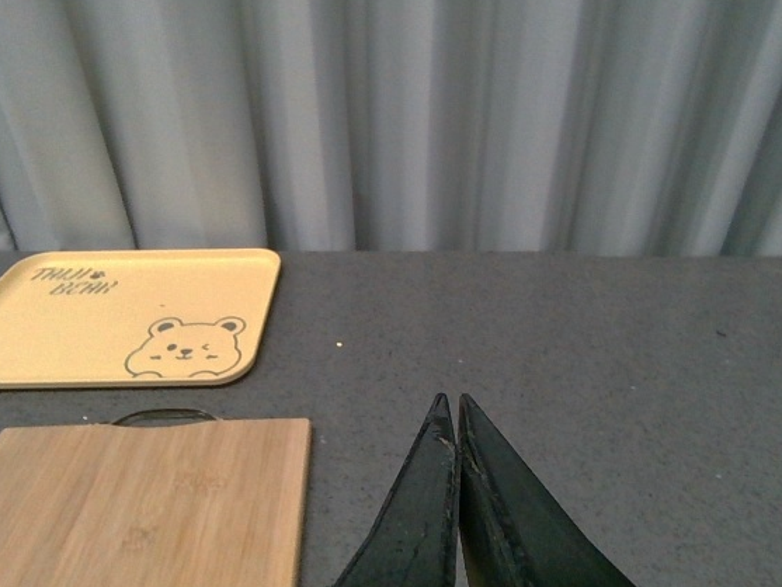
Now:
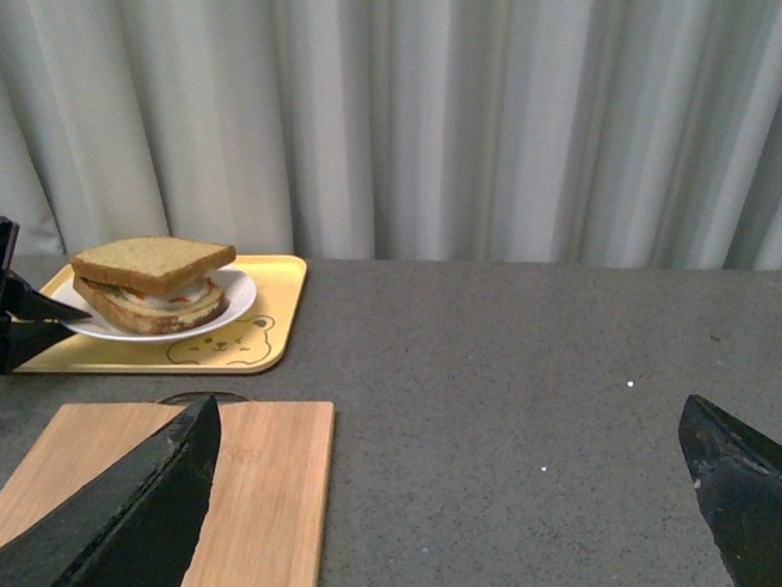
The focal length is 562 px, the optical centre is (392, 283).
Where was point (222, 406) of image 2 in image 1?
[185, 427]
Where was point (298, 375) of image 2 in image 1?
[271, 385]
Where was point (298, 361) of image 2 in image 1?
[271, 369]
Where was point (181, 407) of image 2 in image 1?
[139, 430]
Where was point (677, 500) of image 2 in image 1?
[690, 524]
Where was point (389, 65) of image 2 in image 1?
[366, 39]
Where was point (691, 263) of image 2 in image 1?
[688, 248]
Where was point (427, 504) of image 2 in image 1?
hidden
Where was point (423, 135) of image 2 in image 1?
[404, 116]
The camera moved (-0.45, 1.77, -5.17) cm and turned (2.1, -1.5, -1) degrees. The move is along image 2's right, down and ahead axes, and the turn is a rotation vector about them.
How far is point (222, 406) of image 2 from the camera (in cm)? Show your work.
In image 1: (185, 427)
Lens distortion: small
Corrected for the turn = (185, 427) rotated by (-2.1, 1.5, 1) degrees = (197, 444)
Disparity in y = 444 - 406 = 38 px
Pixels from centre = 444 - 283 = 161 px
Depth = (focal length * move down - pixels from centre * move ahead) / disparity = (562 * 1.77 - 161 * (-5.17)) / 38 = (994.74 - (-832.37)) / 38 = 1827.11 / 38 = 48.1 cm
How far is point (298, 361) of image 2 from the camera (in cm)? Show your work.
In image 1: (271, 369)
Lens distortion: small
Corrected for the turn = (271, 369) rotated by (-2.1, 1.5, 1) degrees = (284, 388)
Disparity in y = 388 - 361 = 27 px
Pixels from centre = 388 - 283 = 105 px
Depth = (focal length * move down - pixels from centre * move ahead) / disparity = (562 * 1.77 - 105 * (-5.17)) / 27 = (994.74 - (-542.85)) / 27 = 1537.59 / 27 = 56.9 cm
